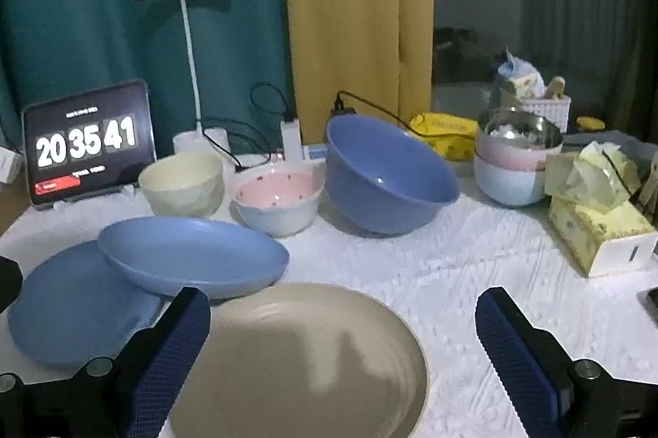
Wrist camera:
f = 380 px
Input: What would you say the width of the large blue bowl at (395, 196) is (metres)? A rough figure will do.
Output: It's about 0.13 metres across.
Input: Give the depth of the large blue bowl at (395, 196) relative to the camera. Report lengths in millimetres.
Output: The large blue bowl at (395, 196) sits about 354 millimetres away.
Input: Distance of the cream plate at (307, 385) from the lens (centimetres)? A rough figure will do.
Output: 26 centimetres, roughly.
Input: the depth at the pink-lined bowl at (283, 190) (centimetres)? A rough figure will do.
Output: I'd estimate 50 centimetres.
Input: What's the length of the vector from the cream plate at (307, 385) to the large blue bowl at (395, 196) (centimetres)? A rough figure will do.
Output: Roughly 19 centimetres.
